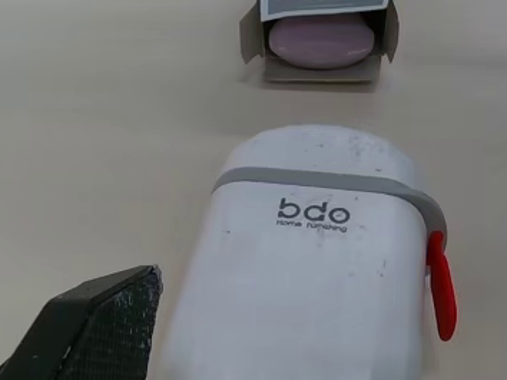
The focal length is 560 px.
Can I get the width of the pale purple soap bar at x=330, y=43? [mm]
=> The pale purple soap bar at x=330, y=43: about 23 millimeters.
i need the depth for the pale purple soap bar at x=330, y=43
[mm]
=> Roughly 253 millimeters.
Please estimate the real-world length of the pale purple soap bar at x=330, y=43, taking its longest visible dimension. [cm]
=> Best guess, 4.7 centimeters.
